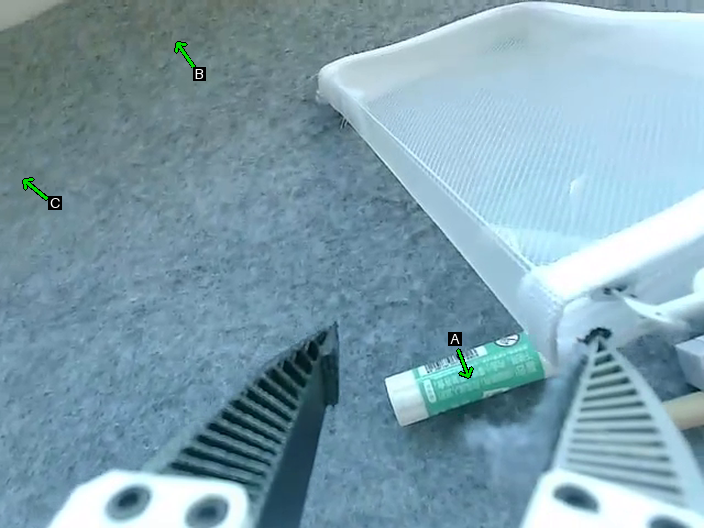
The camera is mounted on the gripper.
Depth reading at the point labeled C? 0.321 m
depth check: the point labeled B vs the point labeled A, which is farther the point labeled B
